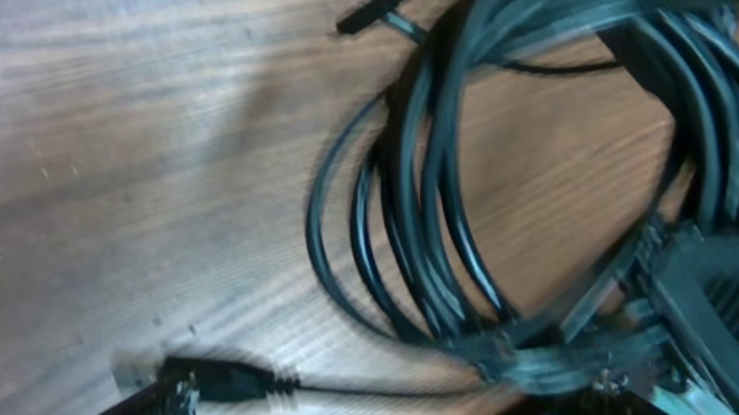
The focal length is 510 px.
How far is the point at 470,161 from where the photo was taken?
14.51 inches

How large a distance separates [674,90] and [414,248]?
85 millimetres

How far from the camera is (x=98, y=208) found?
279 mm

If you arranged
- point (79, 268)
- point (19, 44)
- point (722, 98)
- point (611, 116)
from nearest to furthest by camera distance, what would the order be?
point (722, 98) → point (19, 44) → point (79, 268) → point (611, 116)

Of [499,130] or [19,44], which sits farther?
[499,130]

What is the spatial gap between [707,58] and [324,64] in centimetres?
22.1

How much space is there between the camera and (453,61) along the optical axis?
12.5cm

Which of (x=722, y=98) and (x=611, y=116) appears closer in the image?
(x=722, y=98)

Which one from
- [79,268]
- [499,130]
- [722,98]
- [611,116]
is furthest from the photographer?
[611,116]

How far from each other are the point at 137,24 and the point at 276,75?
0.245 ft

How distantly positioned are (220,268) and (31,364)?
0.110 meters

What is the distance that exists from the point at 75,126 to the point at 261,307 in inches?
5.73

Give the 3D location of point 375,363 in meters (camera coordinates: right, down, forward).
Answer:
(0.005, 0.116, 0.371)

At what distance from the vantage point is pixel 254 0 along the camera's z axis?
28.9 centimetres

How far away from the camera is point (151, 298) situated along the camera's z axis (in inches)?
11.76

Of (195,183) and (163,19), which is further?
(195,183)

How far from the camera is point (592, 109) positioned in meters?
0.406

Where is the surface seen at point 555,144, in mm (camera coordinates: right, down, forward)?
(150, -50, 398)

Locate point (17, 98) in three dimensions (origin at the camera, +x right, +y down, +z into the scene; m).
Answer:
(-0.170, -0.053, 0.256)

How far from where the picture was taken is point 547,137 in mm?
393

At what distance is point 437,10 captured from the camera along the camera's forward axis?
0.334m

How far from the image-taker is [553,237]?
418mm

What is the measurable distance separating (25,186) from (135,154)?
0.053 m
